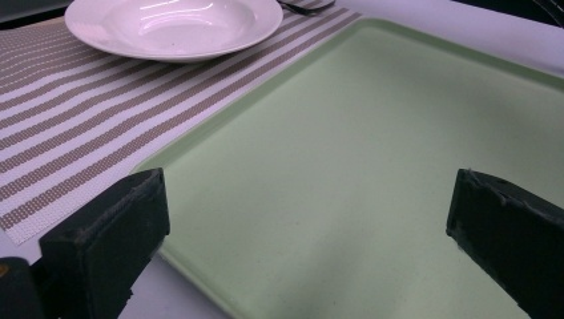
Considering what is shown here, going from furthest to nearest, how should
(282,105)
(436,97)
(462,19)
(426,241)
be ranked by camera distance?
(462,19)
(436,97)
(282,105)
(426,241)

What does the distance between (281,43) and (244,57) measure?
0.057 metres

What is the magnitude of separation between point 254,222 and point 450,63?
0.302m

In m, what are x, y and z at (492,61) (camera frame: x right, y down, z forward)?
(0.242, -0.111, 0.325)

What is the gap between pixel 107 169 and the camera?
0.641 feet

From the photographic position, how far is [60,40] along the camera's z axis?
0.308m

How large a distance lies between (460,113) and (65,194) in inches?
12.54

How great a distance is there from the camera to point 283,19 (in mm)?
389

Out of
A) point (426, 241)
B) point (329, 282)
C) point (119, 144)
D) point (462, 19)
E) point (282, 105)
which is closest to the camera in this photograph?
point (329, 282)

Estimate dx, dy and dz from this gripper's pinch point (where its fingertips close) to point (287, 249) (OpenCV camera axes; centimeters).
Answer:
(-0.7, 4.4, 5.0)

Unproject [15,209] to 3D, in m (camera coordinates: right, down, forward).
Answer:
(-0.158, 0.030, 0.171)

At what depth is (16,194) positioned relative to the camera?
0.178m

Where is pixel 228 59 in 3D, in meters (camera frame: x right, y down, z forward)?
(-0.056, -0.106, 0.305)

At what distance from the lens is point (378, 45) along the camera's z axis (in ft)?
1.127

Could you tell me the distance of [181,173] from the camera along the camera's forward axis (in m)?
0.193

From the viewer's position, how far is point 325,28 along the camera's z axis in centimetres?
37.4

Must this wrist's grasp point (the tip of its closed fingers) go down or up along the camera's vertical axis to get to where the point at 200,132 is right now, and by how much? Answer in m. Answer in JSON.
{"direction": "up", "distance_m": 0.026}

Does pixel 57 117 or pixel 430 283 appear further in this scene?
pixel 57 117

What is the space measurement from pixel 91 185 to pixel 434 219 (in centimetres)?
22.2

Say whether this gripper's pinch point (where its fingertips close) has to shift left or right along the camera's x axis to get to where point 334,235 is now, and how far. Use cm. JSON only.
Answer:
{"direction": "right", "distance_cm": 2.1}

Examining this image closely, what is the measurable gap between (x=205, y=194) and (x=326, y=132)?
0.352 feet

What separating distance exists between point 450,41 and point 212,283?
1.212 ft

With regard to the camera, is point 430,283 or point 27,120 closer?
point 430,283

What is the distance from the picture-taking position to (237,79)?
0.280m

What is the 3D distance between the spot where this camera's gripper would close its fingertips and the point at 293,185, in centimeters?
8.1

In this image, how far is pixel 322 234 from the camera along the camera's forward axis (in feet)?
0.557

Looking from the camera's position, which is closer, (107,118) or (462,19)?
(107,118)
